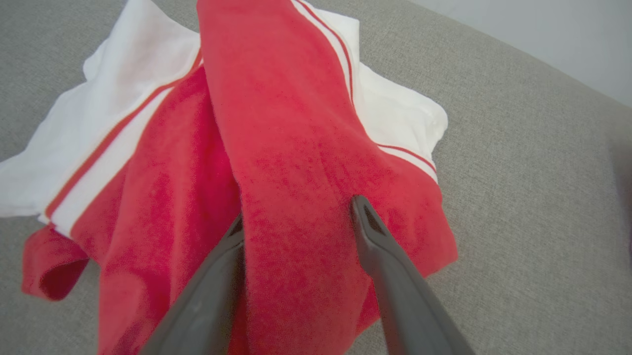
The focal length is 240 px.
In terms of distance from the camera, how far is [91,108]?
10.5 cm

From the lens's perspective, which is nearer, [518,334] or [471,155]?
[518,334]

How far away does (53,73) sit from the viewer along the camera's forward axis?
16.4 centimetres

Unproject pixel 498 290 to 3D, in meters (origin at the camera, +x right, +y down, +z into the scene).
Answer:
(0.106, 0.066, 0.136)

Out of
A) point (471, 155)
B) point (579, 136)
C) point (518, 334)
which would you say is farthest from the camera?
point (579, 136)

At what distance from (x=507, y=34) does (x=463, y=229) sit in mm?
380

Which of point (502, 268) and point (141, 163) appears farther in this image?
point (502, 268)

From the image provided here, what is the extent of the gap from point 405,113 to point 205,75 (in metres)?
0.121

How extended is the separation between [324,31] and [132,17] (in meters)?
0.106

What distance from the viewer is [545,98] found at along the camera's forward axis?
0.207m

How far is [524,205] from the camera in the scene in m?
0.157

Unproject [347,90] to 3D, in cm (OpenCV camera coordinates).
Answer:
(1.6, -4.3, 12.1)

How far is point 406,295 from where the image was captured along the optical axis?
0.208 feet

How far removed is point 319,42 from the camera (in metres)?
0.121

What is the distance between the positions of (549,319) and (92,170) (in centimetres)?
24.7

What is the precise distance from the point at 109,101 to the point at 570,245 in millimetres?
275

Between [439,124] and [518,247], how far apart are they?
0.302 feet

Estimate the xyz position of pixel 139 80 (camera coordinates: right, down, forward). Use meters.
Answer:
(-0.086, -0.047, 0.117)

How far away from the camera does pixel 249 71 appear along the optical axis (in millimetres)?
101

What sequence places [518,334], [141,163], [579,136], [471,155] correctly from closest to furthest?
[141,163] → [518,334] → [471,155] → [579,136]

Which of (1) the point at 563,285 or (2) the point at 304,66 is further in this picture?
(1) the point at 563,285

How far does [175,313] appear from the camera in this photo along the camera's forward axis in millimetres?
58

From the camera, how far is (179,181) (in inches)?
3.58
